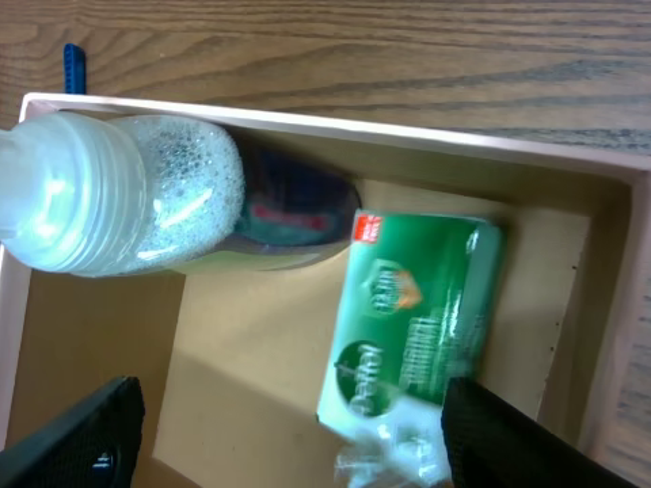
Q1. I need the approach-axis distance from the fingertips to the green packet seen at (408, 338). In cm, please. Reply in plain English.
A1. About 5.5 centimetres along the axis.

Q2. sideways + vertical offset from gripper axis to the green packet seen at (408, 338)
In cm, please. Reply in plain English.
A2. Go 4.3 centimetres right and 2.4 centimetres down.

